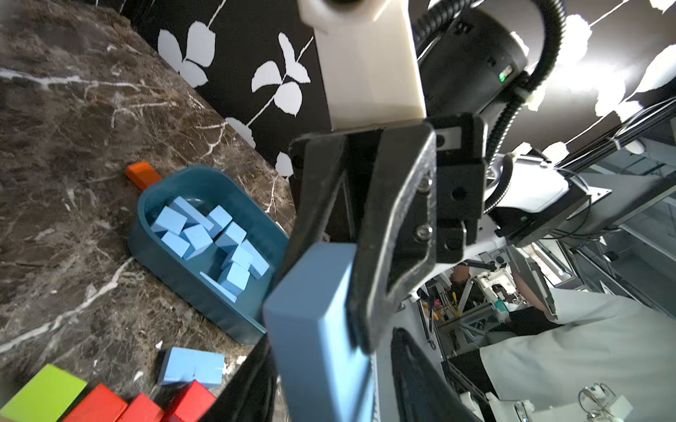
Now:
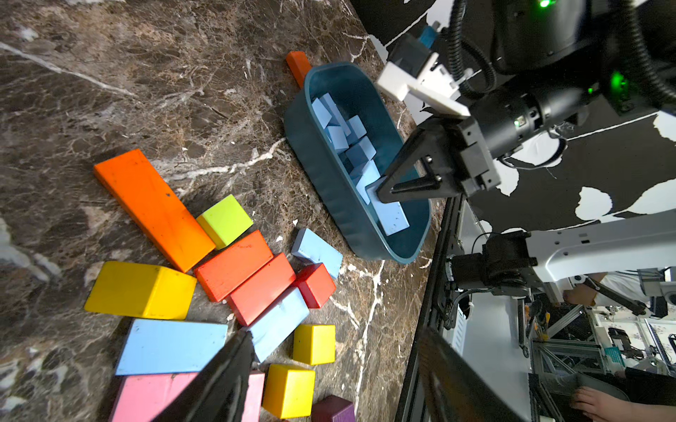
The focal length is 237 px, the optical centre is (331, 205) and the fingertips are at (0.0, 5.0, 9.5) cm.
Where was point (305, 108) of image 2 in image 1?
[142, 228]
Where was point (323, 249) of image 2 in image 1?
[198, 361]
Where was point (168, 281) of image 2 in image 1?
out of view
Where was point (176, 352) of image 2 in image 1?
out of view
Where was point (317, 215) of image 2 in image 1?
[188, 324]
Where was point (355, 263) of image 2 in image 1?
[245, 353]
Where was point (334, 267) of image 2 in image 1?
[216, 372]
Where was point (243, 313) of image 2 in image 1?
out of view
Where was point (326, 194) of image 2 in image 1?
[192, 299]
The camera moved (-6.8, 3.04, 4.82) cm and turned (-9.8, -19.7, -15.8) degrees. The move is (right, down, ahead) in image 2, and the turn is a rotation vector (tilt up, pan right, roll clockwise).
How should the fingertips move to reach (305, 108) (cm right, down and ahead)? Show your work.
In image 1: (142, 228)
Lens distortion: small
With the camera's turn undone = (142, 228) rotated by (9.8, 19.7, 15.8) degrees = (254, 153)
Shift in x = 254 − 305 = -51 px
Pixels from centre = 254 − 331 = -77 px
Depth = (focal length × move right − pixels from centre × move ahead) / shift = (237 × (-6.8) − (-77) × 4.82) / (-51) = (-1611.6 − (-371.14)) / (-51) = -1240.46 / (-51) = 24.3 cm
Right of the camera ≈ -2.7 cm
Down from the camera ≈ -9.2 cm
From the fingertips = (right, down, depth) − fingertips = (-2.7, -9.2, 24.3) − (0.0, 5.0, 9.5) = (-2.7, -14.2, 14.8) cm
Is that point where the fingertips would close? no
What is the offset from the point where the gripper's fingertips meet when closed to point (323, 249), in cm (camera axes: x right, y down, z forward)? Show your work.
In image 1: (198, 361)
Lens distortion: small
With the camera's turn undone = (198, 361) rotated by (9.8, 19.7, 15.8) degrees = (272, 270)
Shift in x = 272 − 323 = -51 px
Pixels from centre = 272 − 331 = -59 px
Depth = (focal length × move right − pixels from centre × move ahead) / shift = (237 × (-6.8) − (-59) × 4.82) / (-51) = (-1611.6 − (-284.38)) / (-51) = -1327.22 / (-51) = 26.0 cm
Right of the camera ≈ -0.9 cm
Down from the camera ≈ 4.6 cm
From the fingertips = (right, down, depth) − fingertips = (-0.9, 4.6, 26.0) − (0.0, 5.0, 9.5) = (-0.9, -0.4, 16.5) cm
Is that point where the fingertips would close? no
